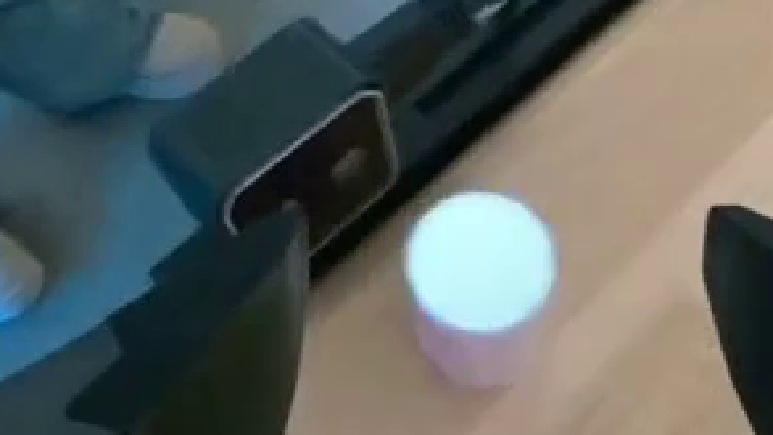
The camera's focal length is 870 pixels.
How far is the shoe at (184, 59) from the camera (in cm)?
122.4
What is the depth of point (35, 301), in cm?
105.9
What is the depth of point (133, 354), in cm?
6.8
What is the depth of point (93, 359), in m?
0.067
